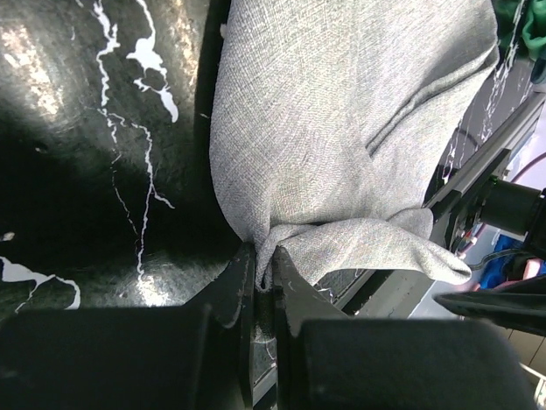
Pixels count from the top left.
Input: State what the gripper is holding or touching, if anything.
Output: The gripper is pinching a light grey cloth.
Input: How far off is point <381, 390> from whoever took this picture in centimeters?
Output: about 3.5 cm
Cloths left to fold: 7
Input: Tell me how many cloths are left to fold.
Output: 7 cloths
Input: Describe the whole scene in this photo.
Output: A gripper with dark jaws reaches in from the bottom of the view, with a light grey woven cloth bunched between its tips. Below is a glossy black surface with white marble-like veins. Along the right side are a metal-looking edge, dark equipment and some green material in the top corner.
